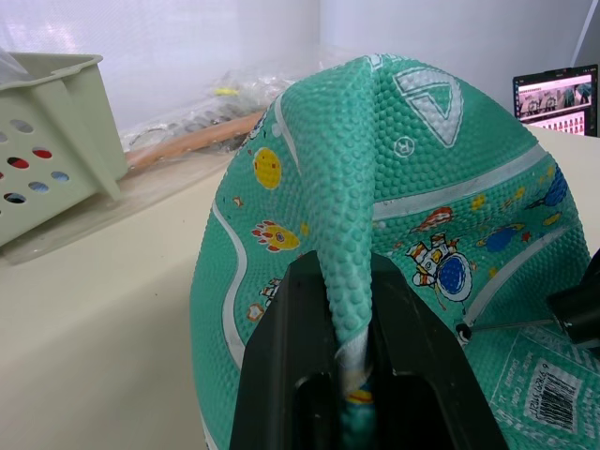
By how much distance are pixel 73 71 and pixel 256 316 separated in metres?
0.23

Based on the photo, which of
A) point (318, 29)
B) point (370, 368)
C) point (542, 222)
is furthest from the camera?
point (318, 29)

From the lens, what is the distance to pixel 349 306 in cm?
6.3

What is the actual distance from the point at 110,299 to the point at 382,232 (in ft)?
0.67

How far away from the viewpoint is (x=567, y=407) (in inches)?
4.97

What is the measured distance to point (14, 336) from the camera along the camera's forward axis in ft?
0.72

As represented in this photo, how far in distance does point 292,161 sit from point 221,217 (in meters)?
0.05

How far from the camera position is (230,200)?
0.14 meters

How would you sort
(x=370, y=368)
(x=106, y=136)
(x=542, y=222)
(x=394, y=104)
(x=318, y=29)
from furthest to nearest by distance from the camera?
(x=318, y=29) > (x=106, y=136) > (x=542, y=222) > (x=394, y=104) > (x=370, y=368)

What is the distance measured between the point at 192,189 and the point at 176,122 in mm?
125

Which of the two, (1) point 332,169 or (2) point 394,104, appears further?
(2) point 394,104

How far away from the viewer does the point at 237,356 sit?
0.327 feet

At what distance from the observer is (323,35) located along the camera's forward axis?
80.6cm

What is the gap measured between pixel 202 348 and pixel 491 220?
0.345ft

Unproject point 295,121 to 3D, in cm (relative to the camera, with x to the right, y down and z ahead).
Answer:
(-0.1, -2.4, 8.6)

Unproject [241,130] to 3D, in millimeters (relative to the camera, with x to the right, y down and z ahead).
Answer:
(-64, -105, 418)

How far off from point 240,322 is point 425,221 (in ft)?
0.22

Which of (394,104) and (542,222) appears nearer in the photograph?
(394,104)

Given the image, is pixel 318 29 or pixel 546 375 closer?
pixel 546 375

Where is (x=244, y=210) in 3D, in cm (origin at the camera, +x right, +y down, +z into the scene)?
(-1.9, -0.5, 13.2)

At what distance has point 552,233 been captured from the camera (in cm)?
13.5

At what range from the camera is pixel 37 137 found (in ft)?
0.80

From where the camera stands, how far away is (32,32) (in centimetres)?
44.5
